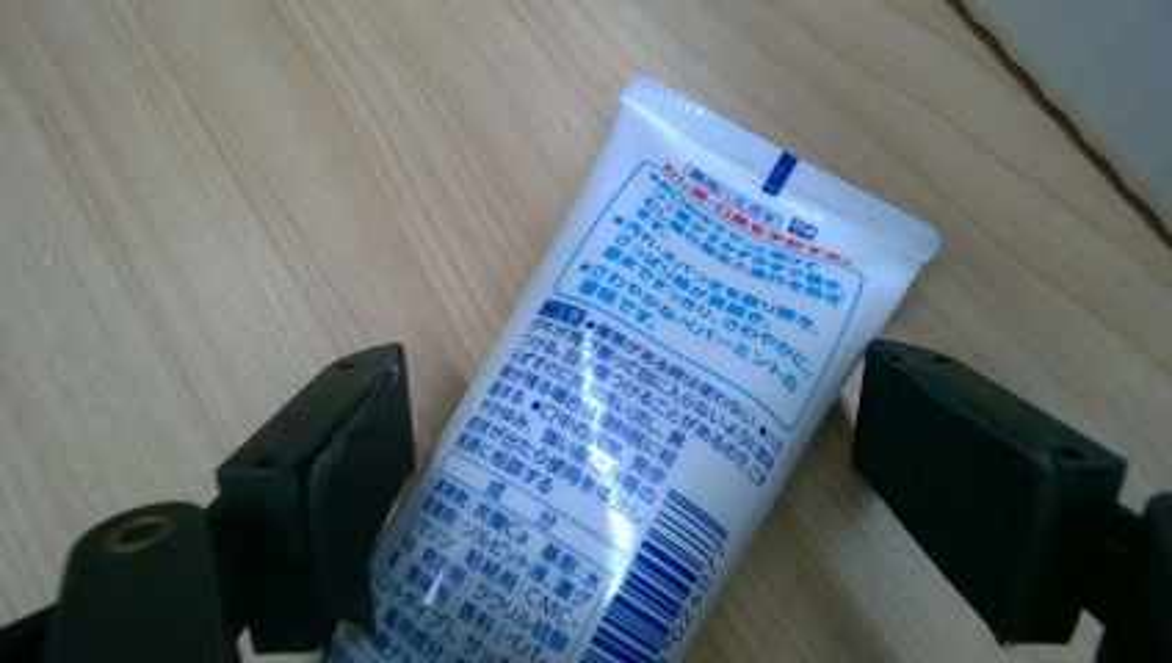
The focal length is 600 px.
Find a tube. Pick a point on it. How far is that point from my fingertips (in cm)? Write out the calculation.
Where the fingertips would meet: at (632, 366), depth ≈ 11.2 cm
Tube: at (650, 415), depth ≈ 8.7 cm
Forward = object depth - fingertip depth = 8.7 - 11.2 = -2.5 cm
Right of the fingertips ≈ 0.1 cm
Down from the fingertips ≈ 0.6 cm
Straight-line distance = sqrt(forward^2 + right^2 + down^2) = sqrt((-2.5)^2 + 0.1^2 + 0.6^2) = 2.6 cm
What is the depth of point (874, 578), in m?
0.098
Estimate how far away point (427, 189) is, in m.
0.117
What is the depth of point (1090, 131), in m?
0.111
